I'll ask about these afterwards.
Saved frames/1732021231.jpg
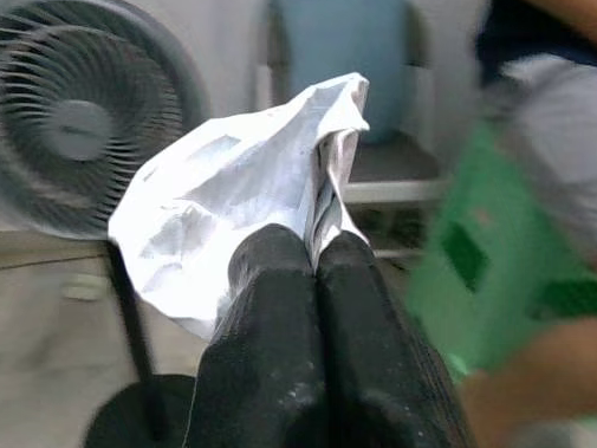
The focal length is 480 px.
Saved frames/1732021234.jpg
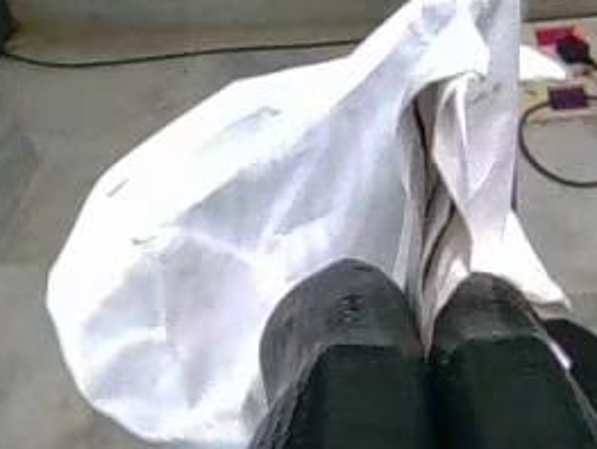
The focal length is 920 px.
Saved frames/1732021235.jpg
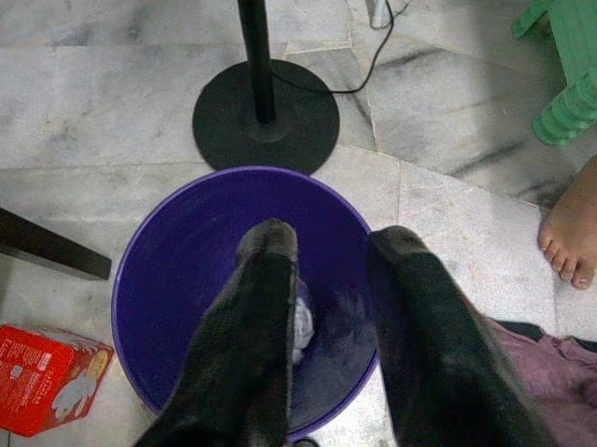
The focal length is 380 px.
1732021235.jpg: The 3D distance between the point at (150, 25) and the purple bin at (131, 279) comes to six hundred seventy-seven millimetres.
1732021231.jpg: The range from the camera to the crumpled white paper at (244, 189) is one hundred eighteen millimetres.
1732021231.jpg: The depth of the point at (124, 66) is four hundred seventy millimetres.
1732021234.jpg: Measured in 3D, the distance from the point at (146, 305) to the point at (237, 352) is fourteen millimetres.
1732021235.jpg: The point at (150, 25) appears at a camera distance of eight hundred eleven millimetres.
